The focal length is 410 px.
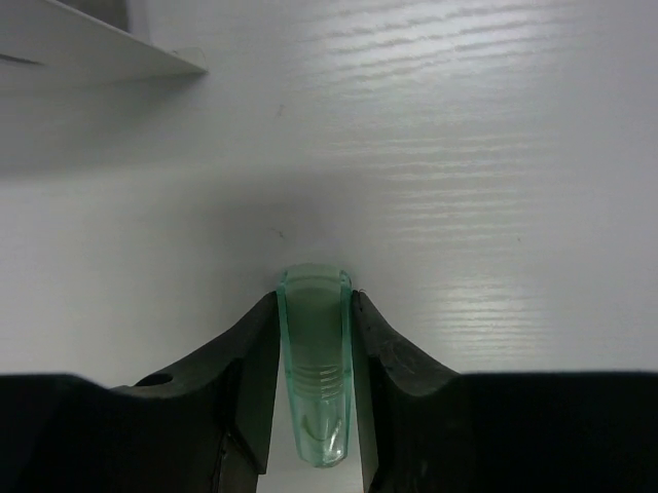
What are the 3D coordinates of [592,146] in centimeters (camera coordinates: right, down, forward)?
(9.1, -3.6, 14.0)

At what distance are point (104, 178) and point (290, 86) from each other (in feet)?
0.248

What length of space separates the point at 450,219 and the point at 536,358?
0.068 m

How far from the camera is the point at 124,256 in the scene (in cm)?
15.5

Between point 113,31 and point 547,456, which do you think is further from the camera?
point 113,31

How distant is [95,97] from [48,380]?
0.448 feet

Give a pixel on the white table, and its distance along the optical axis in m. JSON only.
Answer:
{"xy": [494, 154], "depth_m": 0.142}

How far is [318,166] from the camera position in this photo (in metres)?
0.144

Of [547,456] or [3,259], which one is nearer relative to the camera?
[547,456]

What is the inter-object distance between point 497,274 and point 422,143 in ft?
0.187

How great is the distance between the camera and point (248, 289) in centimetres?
15.7

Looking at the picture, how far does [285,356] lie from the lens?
0.499 feet

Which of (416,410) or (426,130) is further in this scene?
(426,130)

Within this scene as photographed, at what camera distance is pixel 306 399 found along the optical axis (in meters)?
0.151

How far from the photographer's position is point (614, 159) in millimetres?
141

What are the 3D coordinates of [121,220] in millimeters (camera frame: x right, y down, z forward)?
(-78, -11, 151)

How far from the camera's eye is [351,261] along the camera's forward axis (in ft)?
0.501

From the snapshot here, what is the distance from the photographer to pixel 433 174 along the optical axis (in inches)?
5.66
